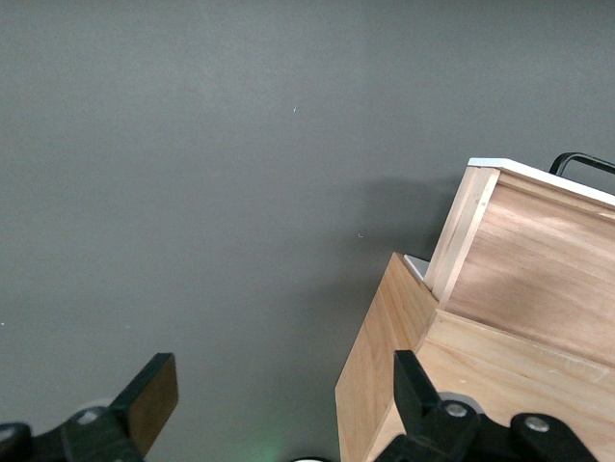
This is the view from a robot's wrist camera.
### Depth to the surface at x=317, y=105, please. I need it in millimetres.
Around 520 millimetres.

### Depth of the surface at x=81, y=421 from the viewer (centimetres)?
Around 10.4 centimetres.

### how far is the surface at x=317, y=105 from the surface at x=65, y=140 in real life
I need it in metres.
Around 0.367 metres.

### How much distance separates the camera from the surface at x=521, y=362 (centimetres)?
Around 37.1 centimetres.

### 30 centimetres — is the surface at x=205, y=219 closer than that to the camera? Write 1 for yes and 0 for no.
0

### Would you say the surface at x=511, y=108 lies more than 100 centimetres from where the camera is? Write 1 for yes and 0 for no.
0

